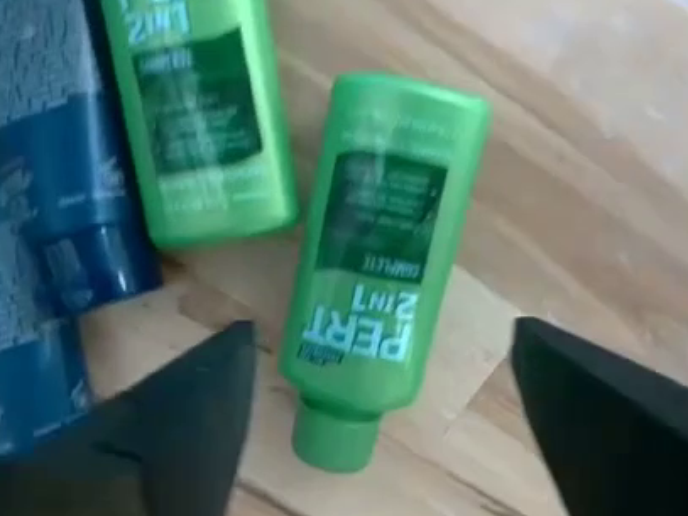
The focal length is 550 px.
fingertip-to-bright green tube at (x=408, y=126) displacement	right 0.1 inches; up 1.5 inches; forward 1.0 inches
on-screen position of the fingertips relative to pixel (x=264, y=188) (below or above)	below
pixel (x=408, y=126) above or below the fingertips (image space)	above
